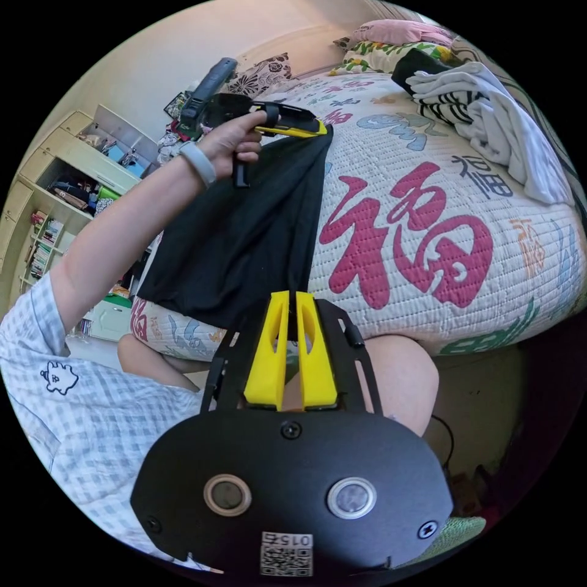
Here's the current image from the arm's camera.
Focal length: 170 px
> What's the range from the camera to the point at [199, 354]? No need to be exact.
About 36 cm.
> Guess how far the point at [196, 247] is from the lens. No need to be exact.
33 cm or so.
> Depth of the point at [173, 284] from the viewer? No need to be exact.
Its depth is about 34 cm.
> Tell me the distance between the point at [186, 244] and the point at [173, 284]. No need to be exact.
Best guess: 10 cm.
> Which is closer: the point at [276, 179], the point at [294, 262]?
The point at [294, 262] is the nearer one.
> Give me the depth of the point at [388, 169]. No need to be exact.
Around 18 cm.
